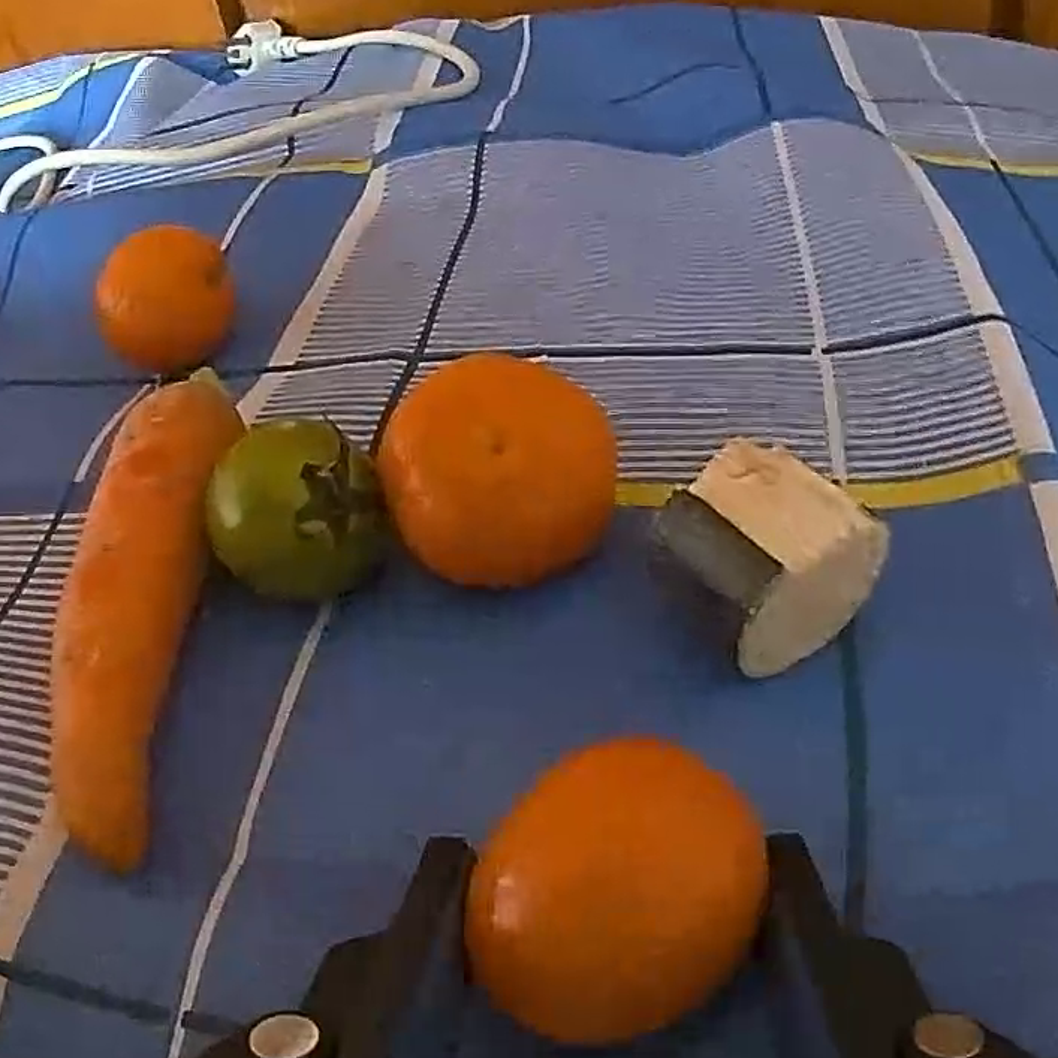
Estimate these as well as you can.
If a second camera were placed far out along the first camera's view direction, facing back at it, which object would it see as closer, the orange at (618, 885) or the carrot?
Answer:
the carrot
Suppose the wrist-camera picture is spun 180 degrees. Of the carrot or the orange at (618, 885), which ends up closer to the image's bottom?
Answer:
the carrot
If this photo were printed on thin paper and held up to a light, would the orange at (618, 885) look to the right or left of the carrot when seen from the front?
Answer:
right
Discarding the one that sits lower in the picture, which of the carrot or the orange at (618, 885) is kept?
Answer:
the carrot
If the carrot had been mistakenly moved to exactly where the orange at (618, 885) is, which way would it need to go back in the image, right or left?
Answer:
left
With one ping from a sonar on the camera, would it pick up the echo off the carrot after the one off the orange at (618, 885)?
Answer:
yes
